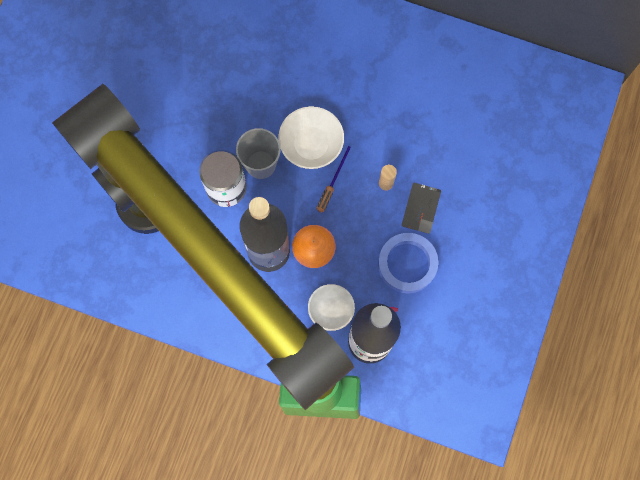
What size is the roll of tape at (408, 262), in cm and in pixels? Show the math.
Real span ≈ 10.6 cm
Endpoints: (408, 233), (408, 292)
Apparent span = 292 − 233 = 59 px
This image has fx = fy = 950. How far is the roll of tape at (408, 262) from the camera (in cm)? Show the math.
Distance = focal length × real span / apparent span = 950 × 10.6 / 59 = 170.7 cm
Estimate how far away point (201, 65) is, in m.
1.78
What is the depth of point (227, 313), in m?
1.67
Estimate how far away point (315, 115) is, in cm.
173.3
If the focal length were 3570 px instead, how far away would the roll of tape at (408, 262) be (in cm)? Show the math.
Distance = focal length × real span / apparent span = 3570 × 10.6 / 59 = 641.4 cm
